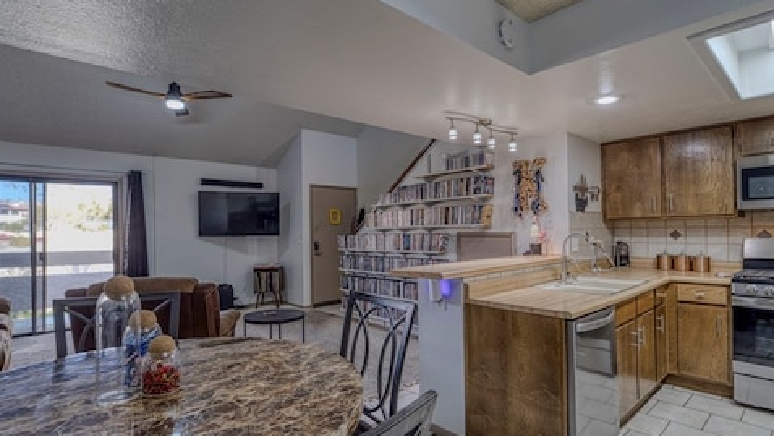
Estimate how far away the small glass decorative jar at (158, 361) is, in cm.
117.3
